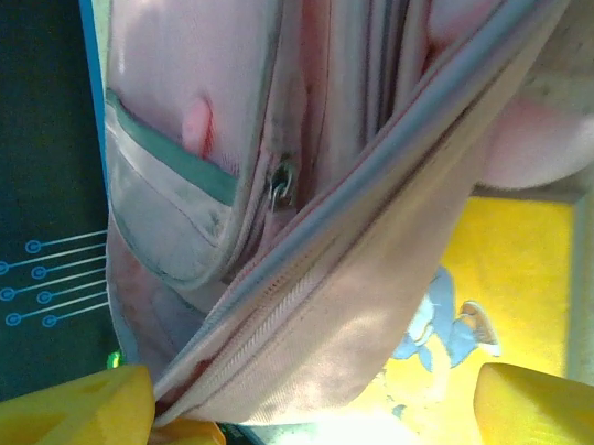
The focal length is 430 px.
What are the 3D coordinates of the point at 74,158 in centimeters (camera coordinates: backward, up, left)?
(-55.6, 8.2, 28.5)

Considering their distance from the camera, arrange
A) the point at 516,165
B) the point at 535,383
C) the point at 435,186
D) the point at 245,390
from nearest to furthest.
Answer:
1. the point at 535,383
2. the point at 435,186
3. the point at 245,390
4. the point at 516,165

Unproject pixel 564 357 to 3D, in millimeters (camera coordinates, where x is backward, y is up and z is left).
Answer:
(-145, -46, -92)

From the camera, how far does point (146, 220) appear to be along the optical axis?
0.678 feet

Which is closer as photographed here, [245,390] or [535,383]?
[535,383]

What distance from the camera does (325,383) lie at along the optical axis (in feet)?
0.46

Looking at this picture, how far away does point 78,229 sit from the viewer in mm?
583

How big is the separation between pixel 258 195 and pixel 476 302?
0.320 feet

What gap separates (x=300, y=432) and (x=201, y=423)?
7.72 inches

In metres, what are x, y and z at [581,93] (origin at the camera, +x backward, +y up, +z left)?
(-0.140, 0.043, -0.095)

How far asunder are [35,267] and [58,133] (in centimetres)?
17.4

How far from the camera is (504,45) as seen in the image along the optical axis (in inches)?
3.20

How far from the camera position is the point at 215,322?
0.12 m

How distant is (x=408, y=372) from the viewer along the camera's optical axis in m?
0.21

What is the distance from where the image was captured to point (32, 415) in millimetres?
72

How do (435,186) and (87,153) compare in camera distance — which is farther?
(87,153)

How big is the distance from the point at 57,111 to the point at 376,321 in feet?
1.77

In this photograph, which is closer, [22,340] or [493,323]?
[493,323]

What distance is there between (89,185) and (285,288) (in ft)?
1.79

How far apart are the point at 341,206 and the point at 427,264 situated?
0.04m

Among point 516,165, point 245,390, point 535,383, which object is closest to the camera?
point 535,383

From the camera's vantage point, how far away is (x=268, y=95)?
5.01 inches

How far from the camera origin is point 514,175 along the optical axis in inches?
6.24
